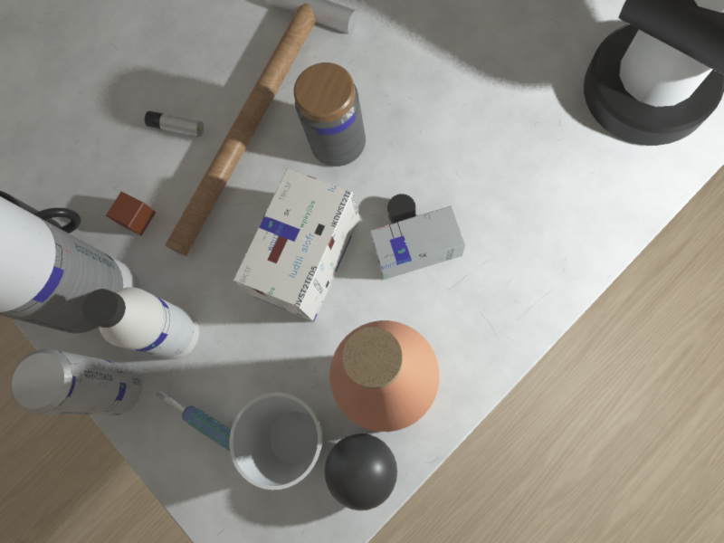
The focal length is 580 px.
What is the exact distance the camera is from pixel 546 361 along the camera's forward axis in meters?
1.198

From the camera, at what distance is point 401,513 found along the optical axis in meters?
1.150

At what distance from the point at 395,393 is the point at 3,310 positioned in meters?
0.334

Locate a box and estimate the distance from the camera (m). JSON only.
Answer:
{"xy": [417, 242], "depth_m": 0.570}

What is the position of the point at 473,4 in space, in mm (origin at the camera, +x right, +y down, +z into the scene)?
(131, -314, 682)

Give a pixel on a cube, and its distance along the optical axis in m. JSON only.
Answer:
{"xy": [130, 213], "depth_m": 0.619}

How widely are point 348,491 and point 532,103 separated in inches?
17.70

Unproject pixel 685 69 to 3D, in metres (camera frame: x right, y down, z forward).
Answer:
(0.295, -0.185, 0.529)

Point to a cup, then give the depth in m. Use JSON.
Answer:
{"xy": [275, 441], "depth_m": 0.572}

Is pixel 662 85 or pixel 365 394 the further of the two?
pixel 662 85

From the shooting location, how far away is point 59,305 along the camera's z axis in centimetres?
50.4

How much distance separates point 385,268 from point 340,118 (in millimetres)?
150

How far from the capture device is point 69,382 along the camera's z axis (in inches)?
18.69

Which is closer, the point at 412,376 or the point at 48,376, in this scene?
the point at 412,376

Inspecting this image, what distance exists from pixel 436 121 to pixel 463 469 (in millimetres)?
771

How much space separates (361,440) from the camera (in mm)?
519

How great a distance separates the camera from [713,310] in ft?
3.918

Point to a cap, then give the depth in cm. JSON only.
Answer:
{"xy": [401, 208], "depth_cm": 60.4}

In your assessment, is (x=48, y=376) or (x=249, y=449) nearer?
(x=48, y=376)

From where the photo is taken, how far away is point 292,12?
2.253ft

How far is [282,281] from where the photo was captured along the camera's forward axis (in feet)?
1.762
